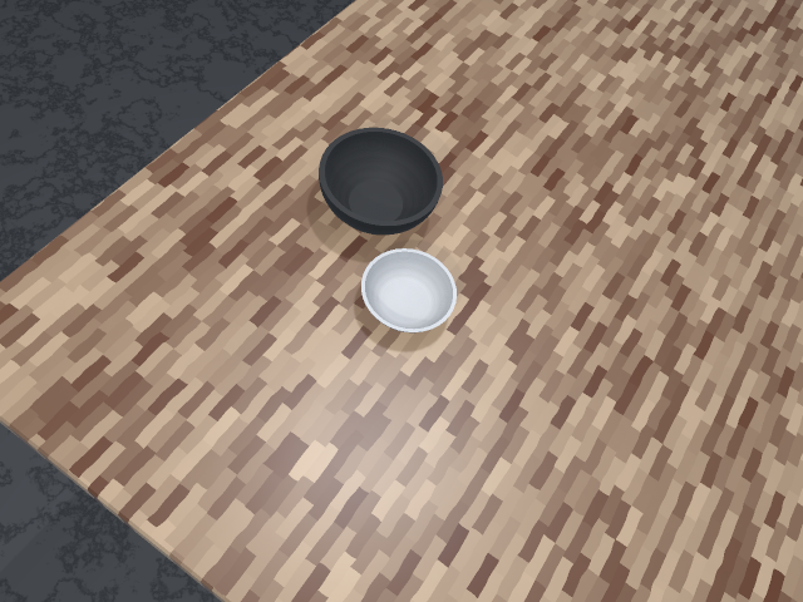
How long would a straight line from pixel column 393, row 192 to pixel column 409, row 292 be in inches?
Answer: About 4.1 in
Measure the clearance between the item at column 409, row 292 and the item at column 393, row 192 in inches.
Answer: About 0.5 in
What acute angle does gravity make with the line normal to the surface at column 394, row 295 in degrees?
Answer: About 0 degrees
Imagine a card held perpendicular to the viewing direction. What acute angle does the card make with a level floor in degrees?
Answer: About 31 degrees
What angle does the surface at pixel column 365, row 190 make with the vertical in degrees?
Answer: About 90 degrees
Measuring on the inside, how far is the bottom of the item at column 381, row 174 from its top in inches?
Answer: About 1.5 in
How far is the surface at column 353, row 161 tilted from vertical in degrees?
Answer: About 38 degrees
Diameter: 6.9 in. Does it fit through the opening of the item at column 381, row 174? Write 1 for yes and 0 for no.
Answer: 0
